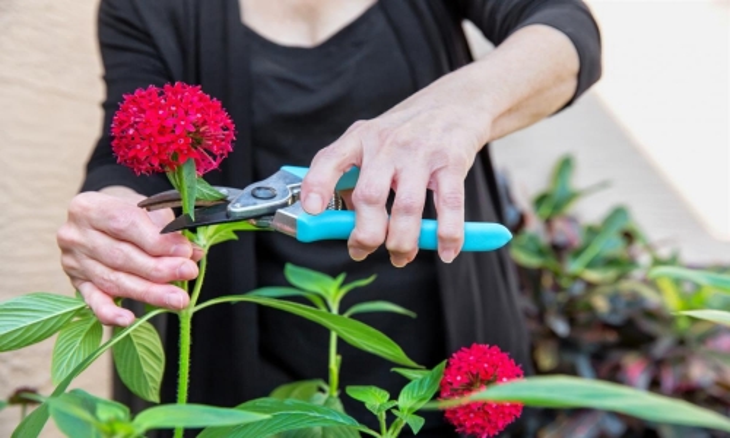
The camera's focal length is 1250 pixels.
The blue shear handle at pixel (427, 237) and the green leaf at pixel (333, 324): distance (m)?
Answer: 0.075
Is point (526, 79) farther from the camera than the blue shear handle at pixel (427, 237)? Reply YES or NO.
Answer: YES
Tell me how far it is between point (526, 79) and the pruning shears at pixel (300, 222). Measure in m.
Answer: 0.221
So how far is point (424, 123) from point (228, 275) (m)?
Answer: 0.344
